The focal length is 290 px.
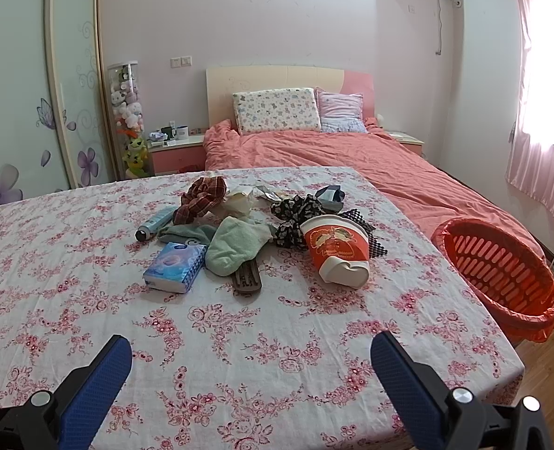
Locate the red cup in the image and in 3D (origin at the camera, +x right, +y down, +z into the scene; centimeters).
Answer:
(340, 248), at (7.1, 2.6, 31.7)

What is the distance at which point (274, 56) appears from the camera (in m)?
2.194

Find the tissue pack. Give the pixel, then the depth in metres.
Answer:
[175, 267], 0.304 metres

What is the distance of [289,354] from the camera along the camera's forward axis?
0.783 feet

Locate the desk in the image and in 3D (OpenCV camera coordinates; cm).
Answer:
(67, 285), at (-26.9, 7.2, 29.4)

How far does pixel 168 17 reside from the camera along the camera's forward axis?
1815 mm

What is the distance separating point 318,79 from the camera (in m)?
2.288

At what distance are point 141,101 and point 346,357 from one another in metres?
2.511

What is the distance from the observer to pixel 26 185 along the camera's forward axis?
100.1cm

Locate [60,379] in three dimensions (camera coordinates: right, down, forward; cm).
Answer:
(-19.9, 13.9, 18.2)

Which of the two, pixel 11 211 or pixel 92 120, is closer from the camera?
pixel 11 211

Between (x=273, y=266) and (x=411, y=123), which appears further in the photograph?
(x=411, y=123)

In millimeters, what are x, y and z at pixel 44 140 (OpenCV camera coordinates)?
(-1253, -513, 1156)

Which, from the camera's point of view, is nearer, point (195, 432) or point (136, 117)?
point (195, 432)

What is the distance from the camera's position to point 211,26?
1.946 m

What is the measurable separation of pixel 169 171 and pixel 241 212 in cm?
189.2

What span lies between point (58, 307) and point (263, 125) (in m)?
2.064

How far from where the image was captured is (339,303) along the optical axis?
0.296m

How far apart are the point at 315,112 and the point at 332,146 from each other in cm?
51.7

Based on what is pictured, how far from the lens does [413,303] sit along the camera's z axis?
29.7 centimetres
